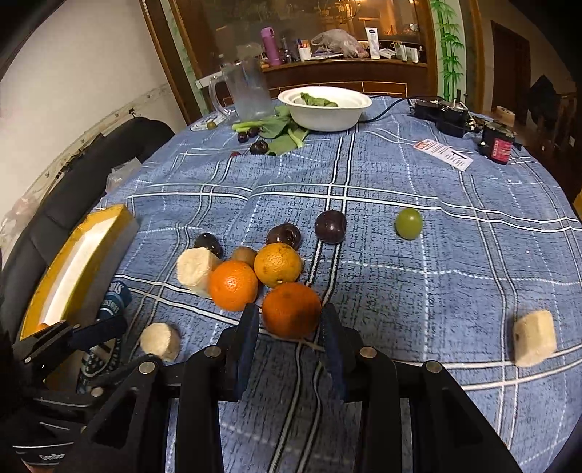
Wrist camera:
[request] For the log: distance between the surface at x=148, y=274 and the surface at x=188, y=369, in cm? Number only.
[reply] 18
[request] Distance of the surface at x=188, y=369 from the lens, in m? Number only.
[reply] 0.07
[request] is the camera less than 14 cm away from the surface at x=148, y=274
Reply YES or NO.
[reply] NO
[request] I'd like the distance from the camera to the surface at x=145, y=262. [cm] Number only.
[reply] 22
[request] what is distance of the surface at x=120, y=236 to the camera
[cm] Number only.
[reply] 23
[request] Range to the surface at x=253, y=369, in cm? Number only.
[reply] 13
